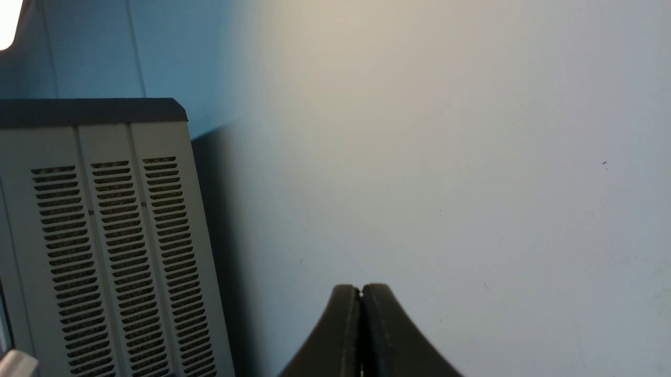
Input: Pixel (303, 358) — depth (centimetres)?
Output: 8.3
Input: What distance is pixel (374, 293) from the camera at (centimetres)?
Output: 10.9
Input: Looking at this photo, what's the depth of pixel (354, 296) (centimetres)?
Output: 10.7
